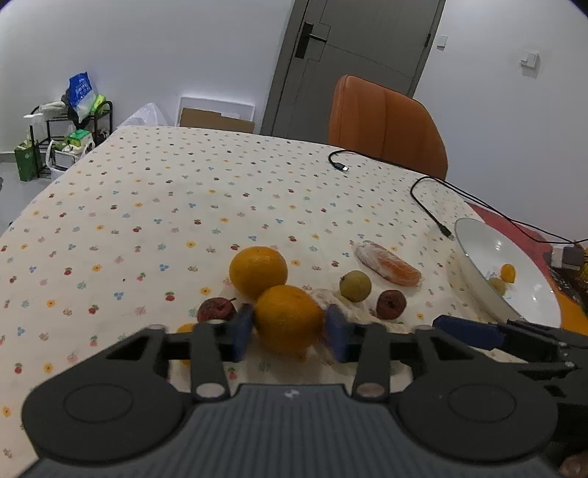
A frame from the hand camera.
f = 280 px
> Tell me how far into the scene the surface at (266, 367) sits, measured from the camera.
14.8 cm
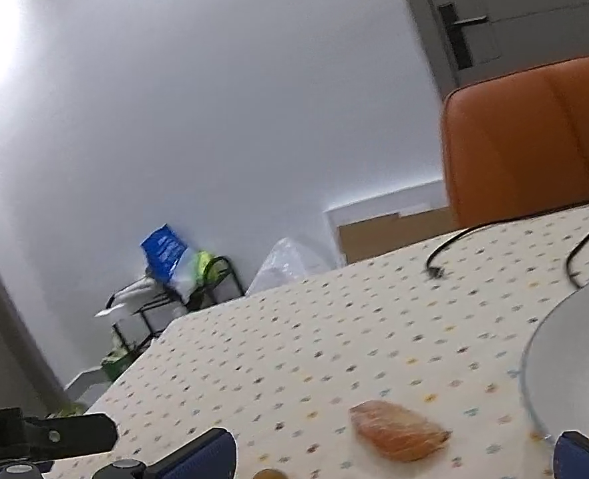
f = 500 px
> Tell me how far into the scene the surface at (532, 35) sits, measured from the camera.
136.1 cm
